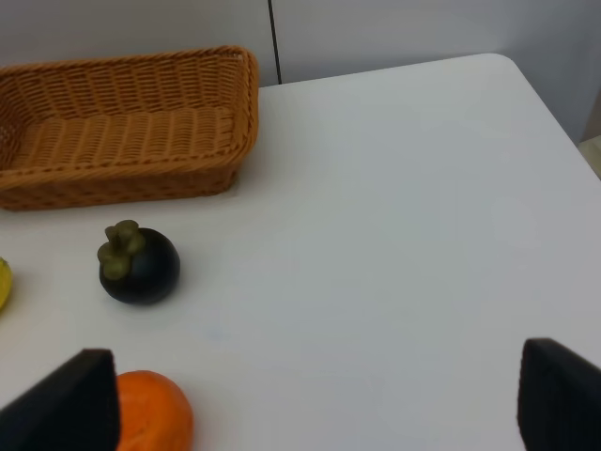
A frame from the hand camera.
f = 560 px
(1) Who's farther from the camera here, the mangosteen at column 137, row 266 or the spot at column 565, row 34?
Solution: It would be the spot at column 565, row 34.
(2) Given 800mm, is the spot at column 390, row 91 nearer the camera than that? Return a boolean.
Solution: true
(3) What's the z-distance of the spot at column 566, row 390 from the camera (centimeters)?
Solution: It's about 9.9cm away.
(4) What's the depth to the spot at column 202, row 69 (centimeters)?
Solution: Looks like 63.4cm.
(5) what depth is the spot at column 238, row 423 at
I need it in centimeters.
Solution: Depth: 40.0cm.
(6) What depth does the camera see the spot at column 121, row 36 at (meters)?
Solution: 0.678m.
